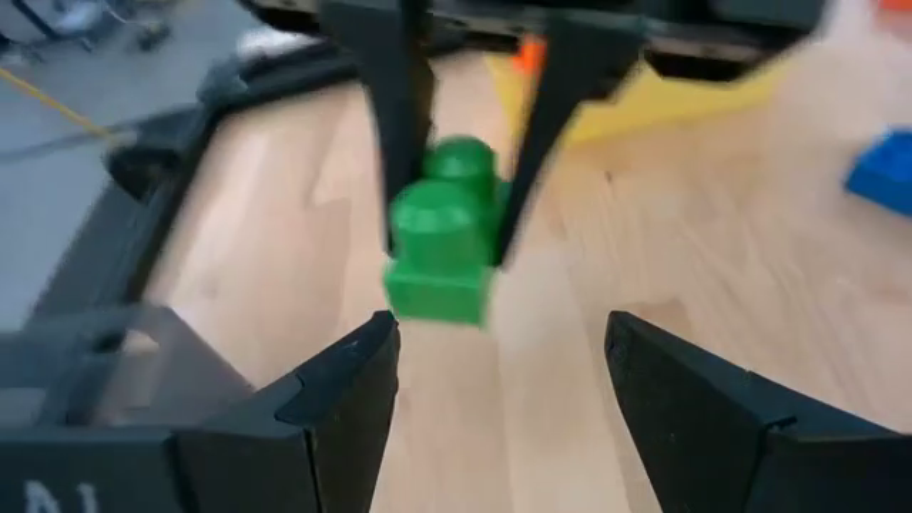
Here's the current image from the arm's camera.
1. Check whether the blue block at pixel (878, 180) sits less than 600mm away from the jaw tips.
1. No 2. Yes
2. Yes
